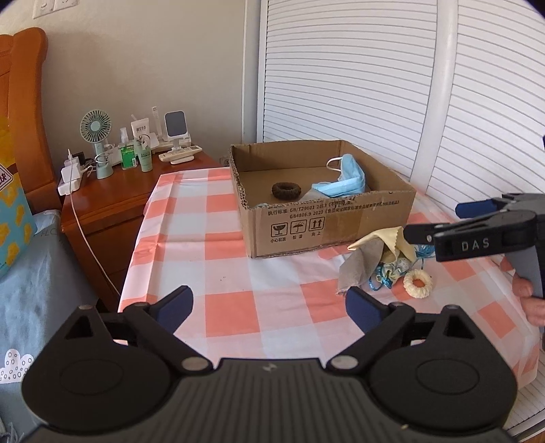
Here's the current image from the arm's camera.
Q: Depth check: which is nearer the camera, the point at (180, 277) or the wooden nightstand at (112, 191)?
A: Closer: the point at (180, 277)
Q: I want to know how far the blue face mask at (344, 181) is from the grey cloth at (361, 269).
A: About 6.5 inches, straight-line.
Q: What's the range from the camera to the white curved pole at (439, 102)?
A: It's roughly 15.8 inches from the lens.
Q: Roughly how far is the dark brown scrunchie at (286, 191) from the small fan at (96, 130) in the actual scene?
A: It's about 23.8 inches.
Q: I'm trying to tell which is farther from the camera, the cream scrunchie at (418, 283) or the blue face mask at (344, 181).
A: The blue face mask is further away.
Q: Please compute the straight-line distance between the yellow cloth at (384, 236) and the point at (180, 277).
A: Close to 9.5 inches.
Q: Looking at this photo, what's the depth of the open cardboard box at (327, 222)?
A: It's about 12.2 inches away.
